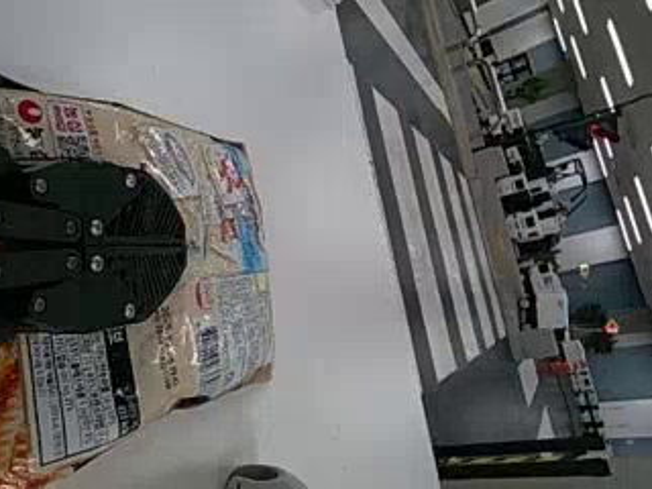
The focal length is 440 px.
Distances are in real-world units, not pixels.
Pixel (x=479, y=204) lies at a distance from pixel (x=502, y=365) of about 2.44 m.
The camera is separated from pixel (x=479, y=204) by 6.53 m.
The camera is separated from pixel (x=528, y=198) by 8.51 m.
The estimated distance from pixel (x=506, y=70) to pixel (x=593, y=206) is 4.87 m.
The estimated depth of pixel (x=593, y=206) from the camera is 13.21 m.
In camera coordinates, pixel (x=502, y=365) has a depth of 5.14 m.
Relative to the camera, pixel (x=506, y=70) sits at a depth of 13.32 m.
